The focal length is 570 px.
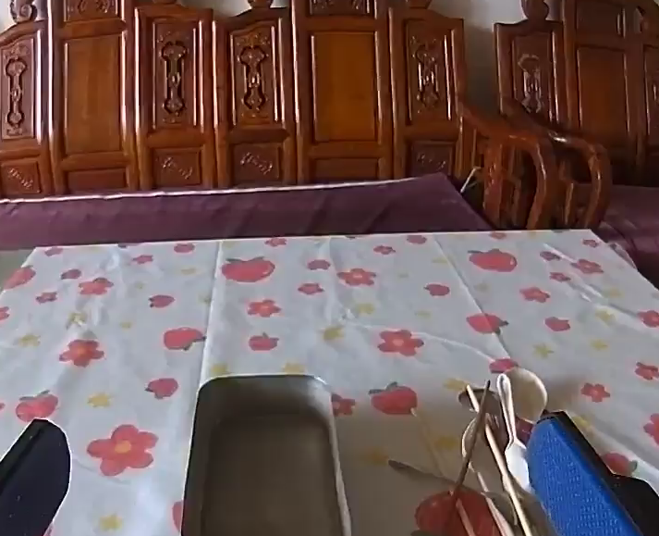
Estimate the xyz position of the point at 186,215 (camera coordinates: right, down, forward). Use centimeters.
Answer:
(-34.5, -12.7, 134.0)

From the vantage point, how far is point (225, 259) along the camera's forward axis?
34.42 inches

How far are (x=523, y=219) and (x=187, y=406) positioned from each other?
0.875 metres

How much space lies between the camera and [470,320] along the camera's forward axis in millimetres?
726

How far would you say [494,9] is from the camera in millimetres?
1538

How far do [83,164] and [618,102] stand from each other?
163.6 centimetres

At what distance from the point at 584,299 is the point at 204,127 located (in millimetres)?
1113

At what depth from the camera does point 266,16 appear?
1.458 metres

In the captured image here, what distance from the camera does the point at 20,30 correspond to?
138.9cm

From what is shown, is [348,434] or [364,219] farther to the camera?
[364,219]

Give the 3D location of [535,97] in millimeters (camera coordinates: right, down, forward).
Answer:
(620, -503, 1568)

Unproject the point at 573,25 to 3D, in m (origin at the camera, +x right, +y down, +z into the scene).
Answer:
(0.756, -0.734, 1.515)

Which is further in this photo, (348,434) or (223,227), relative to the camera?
(223,227)

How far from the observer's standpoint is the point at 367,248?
920 millimetres

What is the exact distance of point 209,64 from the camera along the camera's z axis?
147.3cm

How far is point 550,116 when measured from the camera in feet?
5.186

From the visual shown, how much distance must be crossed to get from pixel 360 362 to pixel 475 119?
0.969m

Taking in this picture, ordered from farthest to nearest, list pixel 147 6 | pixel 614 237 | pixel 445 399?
pixel 147 6
pixel 614 237
pixel 445 399

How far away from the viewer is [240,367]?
0.632m

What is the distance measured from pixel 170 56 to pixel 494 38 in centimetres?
95.4

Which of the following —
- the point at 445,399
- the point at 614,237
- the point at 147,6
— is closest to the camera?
the point at 445,399

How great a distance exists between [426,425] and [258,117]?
1159 mm

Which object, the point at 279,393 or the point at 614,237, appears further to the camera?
the point at 614,237
